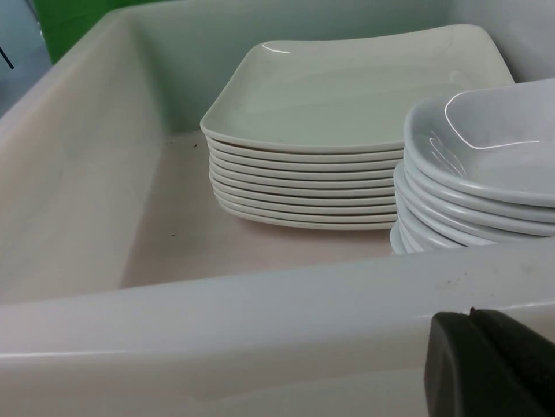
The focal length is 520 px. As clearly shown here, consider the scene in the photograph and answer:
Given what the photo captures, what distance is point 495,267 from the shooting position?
0.148 meters

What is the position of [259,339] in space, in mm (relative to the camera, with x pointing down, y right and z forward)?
(35, -5, 139)

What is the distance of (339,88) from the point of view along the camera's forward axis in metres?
0.457

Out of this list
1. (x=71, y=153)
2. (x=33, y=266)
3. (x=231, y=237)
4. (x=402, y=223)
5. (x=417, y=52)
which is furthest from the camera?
(x=417, y=52)

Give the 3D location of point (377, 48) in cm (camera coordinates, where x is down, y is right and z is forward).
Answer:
(-15.5, 9.7, 51.1)

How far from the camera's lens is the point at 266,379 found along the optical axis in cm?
14.6

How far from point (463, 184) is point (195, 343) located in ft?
0.410

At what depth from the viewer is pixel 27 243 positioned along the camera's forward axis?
29.2cm

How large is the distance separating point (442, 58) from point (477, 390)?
443mm

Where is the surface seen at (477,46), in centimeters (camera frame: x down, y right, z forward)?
(-14.3, 17.8, 46.9)

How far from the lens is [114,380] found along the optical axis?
14.7 cm

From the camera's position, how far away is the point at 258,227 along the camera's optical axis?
429 millimetres

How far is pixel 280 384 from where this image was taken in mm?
148

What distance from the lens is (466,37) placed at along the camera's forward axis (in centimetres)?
48.5

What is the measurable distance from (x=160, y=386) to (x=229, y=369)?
21 millimetres

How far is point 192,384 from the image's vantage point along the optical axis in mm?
147

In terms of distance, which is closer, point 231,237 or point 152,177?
point 231,237

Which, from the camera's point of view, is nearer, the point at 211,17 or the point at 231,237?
the point at 231,237

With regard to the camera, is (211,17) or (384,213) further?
(211,17)

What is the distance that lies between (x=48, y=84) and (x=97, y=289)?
5.66 inches

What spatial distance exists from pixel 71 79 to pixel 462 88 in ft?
0.999

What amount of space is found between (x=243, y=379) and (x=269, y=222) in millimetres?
256

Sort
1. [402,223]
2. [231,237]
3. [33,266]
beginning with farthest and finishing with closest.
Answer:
[231,237], [33,266], [402,223]
